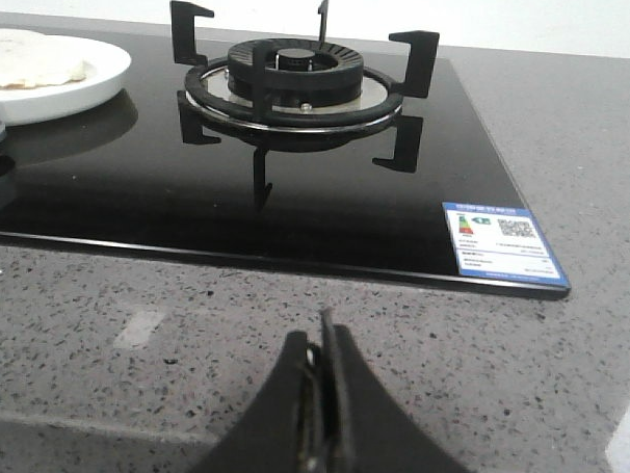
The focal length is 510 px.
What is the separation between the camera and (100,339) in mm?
189

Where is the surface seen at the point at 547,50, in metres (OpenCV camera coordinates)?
(0.297, -0.238, 0.660)

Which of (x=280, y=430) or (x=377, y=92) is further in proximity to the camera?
(x=377, y=92)

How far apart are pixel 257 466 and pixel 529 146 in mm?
367

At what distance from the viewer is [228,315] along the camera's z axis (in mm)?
204

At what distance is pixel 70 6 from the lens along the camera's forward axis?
2.211 feet

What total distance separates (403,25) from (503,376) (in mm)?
570

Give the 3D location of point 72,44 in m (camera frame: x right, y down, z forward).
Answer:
(-0.211, -0.167, 0.444)

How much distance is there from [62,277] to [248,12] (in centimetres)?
53.9

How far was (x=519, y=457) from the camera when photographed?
160 mm

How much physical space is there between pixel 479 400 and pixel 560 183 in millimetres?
202

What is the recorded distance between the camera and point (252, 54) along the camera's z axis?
15.93 inches

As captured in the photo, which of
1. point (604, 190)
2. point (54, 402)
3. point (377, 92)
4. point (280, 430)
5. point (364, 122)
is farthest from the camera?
point (377, 92)

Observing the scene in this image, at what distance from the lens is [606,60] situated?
63.4 cm

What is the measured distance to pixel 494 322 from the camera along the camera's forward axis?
8.31 inches

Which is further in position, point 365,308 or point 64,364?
point 365,308

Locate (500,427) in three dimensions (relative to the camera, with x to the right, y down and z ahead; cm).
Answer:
(6.0, 6.2, 16.9)

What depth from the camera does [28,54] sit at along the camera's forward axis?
1.335 feet

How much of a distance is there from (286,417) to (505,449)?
112 millimetres

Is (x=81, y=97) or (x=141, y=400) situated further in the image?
(x=81, y=97)

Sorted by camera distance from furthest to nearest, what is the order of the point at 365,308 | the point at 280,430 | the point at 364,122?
the point at 364,122, the point at 365,308, the point at 280,430

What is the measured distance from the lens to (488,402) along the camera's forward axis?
0.177m

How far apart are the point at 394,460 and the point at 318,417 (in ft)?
0.089
